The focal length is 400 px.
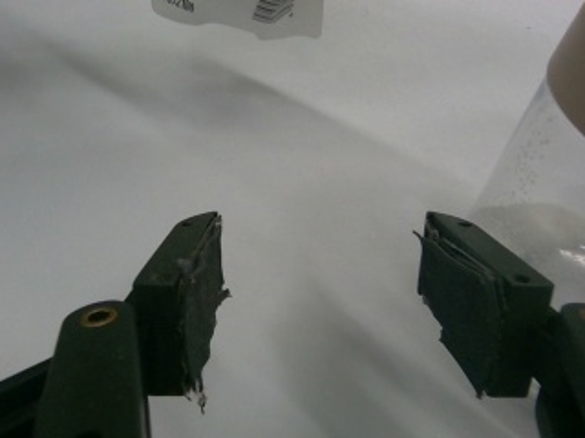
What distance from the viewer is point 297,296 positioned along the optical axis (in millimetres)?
142

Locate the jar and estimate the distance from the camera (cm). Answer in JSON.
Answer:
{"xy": [580, 208], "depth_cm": 8.8}

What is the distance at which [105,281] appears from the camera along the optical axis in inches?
5.64

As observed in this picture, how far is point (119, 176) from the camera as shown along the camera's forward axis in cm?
17.7

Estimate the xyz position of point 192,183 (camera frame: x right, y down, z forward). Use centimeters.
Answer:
(-4.4, -1.6, 17.6)

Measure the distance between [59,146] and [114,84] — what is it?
56 millimetres

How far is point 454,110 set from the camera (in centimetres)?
21.6

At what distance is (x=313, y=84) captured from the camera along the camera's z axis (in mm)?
229

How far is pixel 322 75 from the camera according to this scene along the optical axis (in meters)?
0.23

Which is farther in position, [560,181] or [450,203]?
[450,203]

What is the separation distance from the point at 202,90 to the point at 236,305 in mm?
136

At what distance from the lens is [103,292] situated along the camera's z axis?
14.0 centimetres

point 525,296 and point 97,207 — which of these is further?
point 97,207

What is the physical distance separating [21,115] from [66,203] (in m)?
0.08

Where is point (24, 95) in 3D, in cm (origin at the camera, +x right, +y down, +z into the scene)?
(-14.8, -6.8, 21.6)

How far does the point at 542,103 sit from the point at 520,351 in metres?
0.06

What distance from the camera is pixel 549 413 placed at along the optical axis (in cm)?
6.5

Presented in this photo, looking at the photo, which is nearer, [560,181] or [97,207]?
[560,181]
